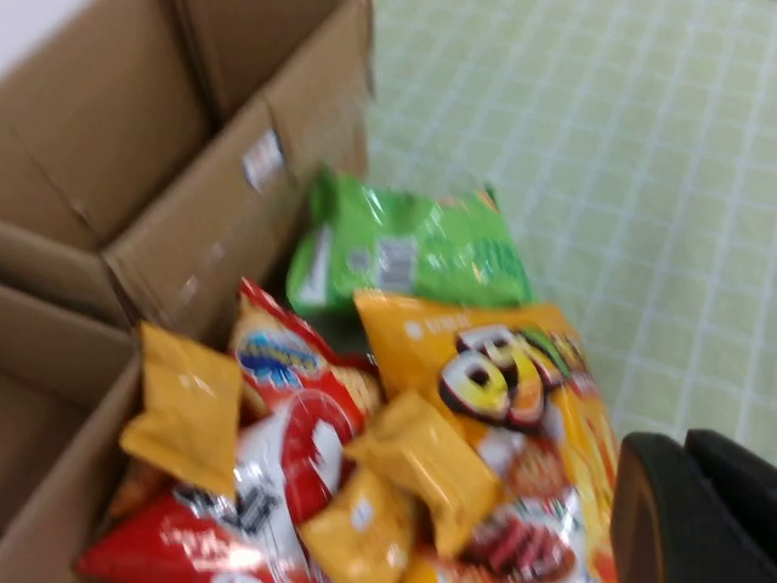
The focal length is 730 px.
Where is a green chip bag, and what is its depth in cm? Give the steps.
Pixel: (443, 249)
Edges: (300, 244), (509, 233)
Apparent size = √((509 - 300)² + (244 - 233)²) = 209 px
Actual size ≈ 16.5 cm
Distance = focal length × actual size / apparent size = 730 × 16.5 / 209 = 57.6 cm
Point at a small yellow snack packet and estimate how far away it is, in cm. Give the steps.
Pixel: (185, 434)
Edges: (175, 476), (199, 345)
Apparent size = √((199 - 175)² + (476 - 345)²) = 133 px
Actual size ≈ 7.3 cm
Distance = focal length × actual size / apparent size = 730 × 7.3 / 133 = 40.1 cm
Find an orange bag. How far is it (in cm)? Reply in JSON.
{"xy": [505, 373], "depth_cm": 45.6}
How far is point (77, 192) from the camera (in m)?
0.60
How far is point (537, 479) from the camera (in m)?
0.42
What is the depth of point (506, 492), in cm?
41.3
